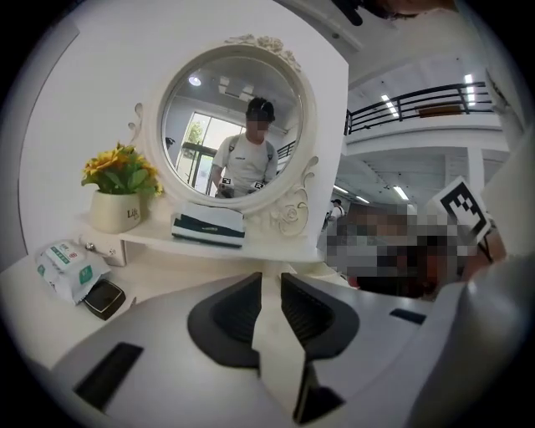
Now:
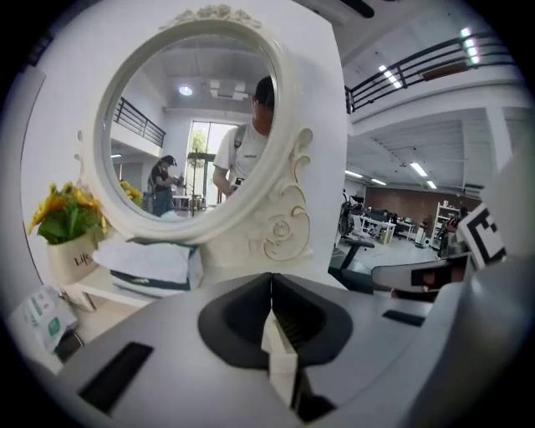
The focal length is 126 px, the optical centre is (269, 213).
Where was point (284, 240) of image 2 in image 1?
[293, 221]
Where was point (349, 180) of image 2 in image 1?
[336, 194]
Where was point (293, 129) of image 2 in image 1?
[308, 154]
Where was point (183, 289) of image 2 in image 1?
[242, 238]
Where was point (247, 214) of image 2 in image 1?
[274, 200]
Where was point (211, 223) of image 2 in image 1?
[250, 202]
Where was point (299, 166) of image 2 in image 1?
[307, 178]
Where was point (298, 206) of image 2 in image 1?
[302, 202]
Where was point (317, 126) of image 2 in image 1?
[321, 152]
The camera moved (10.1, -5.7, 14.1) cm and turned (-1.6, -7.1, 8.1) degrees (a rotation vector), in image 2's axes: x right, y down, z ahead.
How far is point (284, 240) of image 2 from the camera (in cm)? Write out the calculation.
In image 1: (293, 221)
Lens distortion: small
Without the rotation = (293, 221) rotated by (1.6, 7.1, -8.1) degrees = (310, 213)
Parallax in y = 213 - 240 = -27 px
Pixels from centre = 213 - 213 = 0 px
Depth = (focal length * move down - pixels from centre * move ahead) / parallax = (126 * (-5.7) - 0 * 14.1) / (-27) = (-718.2 - 0) / (-27) = -718.2 / (-27) = 26.6 cm
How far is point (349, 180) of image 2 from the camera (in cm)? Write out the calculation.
In image 1: (336, 194)
Lens distortion: too large to triangulate
Estimated depth: about 451.9 cm
